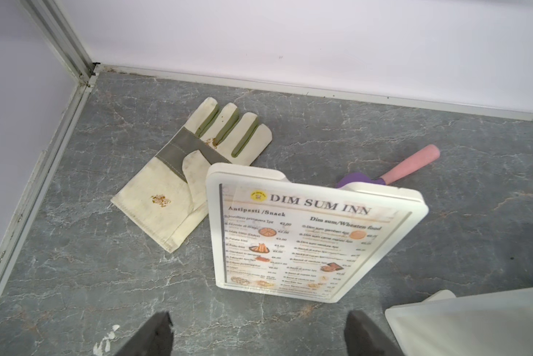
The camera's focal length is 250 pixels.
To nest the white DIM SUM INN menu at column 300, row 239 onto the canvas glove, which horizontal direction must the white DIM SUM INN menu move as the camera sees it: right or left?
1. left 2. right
1
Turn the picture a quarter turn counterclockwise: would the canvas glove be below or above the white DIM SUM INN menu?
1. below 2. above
1
